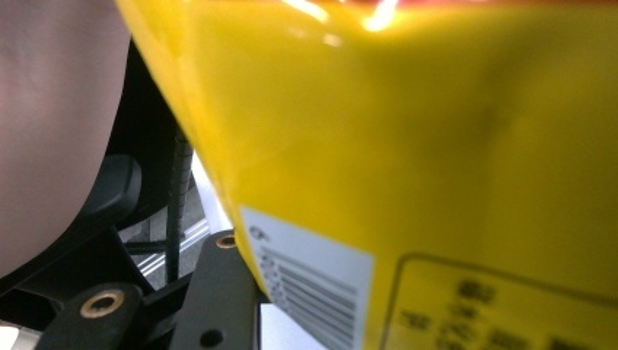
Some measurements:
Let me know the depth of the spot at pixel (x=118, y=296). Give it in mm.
From where the picture was taken, the spot at pixel (x=118, y=296) is about 74 mm away.
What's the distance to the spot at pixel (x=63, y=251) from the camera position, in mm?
The spot at pixel (x=63, y=251) is at a depth of 249 mm.
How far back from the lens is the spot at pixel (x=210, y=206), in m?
The spot at pixel (x=210, y=206) appears at a camera distance of 0.334 m.
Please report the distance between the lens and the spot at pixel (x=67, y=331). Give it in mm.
From the viewpoint of this photo, the spot at pixel (x=67, y=331) is 65 mm away.
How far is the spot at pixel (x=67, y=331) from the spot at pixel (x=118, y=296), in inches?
The segment joining the spot at pixel (x=67, y=331) and the spot at pixel (x=118, y=296) has a length of 0.4 in.
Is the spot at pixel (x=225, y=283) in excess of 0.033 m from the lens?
yes
